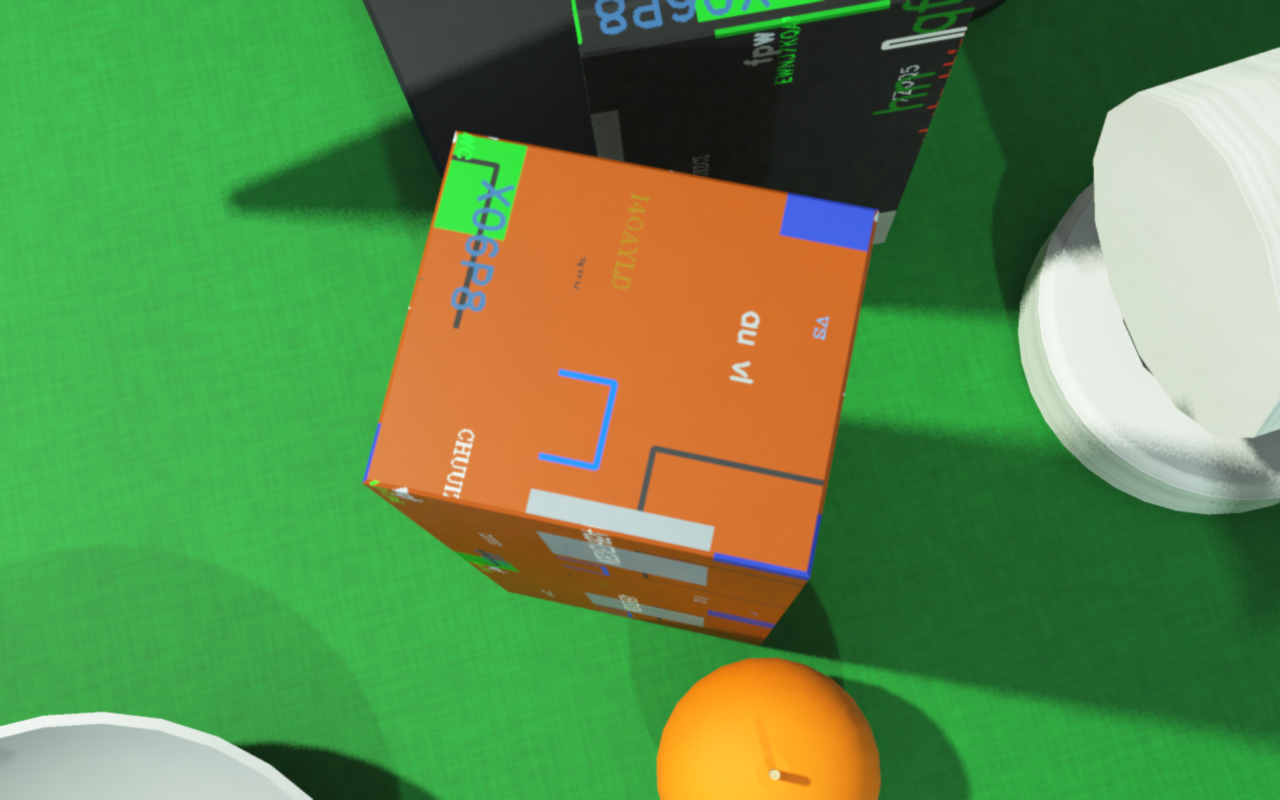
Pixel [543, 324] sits 251 mm from the camera.
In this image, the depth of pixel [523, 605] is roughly 436 mm.
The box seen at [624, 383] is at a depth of 248 mm.
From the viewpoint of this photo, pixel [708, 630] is 412 mm away.
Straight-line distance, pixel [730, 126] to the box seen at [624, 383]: 124 mm.
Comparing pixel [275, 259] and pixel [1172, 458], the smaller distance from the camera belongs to pixel [1172, 458].
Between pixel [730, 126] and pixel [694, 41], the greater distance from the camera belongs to pixel [730, 126].
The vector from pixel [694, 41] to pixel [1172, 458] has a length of 201 mm.
